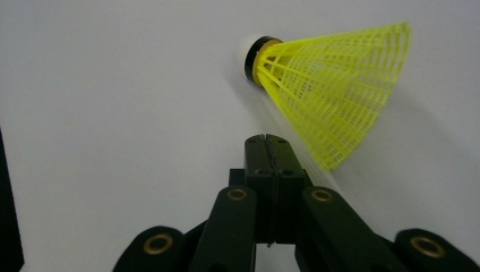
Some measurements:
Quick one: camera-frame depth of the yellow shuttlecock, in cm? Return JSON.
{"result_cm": 8.7}
